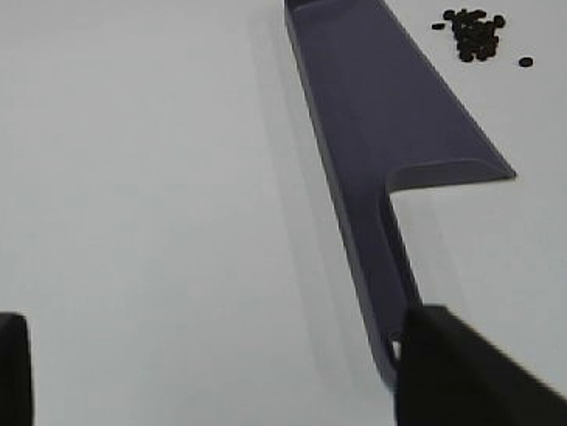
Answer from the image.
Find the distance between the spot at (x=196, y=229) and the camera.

About 45.9 centimeters.

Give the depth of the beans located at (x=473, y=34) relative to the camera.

About 58.0 centimeters.

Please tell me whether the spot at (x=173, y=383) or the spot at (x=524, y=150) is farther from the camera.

It's the spot at (x=524, y=150).

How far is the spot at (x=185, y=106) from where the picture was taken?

It's roughly 52.7 centimeters from the lens.

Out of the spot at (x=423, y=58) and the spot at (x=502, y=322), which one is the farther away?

That would be the spot at (x=423, y=58).

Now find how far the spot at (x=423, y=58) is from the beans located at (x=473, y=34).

Roughly 4.8 centimeters in a straight line.

